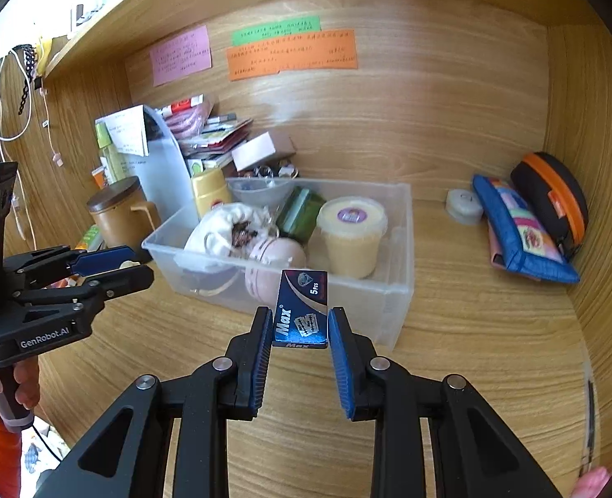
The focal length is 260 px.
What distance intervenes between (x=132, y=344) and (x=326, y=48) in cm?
45.6

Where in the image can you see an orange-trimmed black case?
[554, 197]

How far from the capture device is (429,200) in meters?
0.388

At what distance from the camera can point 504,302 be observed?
0.699ft

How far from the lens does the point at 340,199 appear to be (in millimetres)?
266

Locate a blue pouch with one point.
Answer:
[521, 230]

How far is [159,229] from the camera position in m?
0.249

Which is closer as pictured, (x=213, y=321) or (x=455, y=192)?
(x=213, y=321)

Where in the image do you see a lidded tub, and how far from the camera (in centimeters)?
[352,230], 22.6 centimeters

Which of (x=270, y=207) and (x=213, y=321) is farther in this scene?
(x=270, y=207)

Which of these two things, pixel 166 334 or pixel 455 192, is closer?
pixel 166 334

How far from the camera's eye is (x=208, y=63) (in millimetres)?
331

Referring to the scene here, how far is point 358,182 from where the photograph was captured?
284mm

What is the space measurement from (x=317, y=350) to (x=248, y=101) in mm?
386

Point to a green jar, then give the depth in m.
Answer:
(300, 216), 0.265 m

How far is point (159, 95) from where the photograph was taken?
1.260ft

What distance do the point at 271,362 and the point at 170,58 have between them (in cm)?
52.4

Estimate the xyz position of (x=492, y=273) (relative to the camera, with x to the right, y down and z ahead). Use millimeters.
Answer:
(227, 28, 249)

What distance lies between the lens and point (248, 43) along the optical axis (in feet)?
0.986

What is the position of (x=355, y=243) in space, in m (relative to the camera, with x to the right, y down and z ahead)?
(0.043, -0.005, 0.223)

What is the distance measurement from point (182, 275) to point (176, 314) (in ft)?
0.155

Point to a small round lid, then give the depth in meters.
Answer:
[463,201], 0.329 meters

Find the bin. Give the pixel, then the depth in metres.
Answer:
[389,305], 0.164 metres
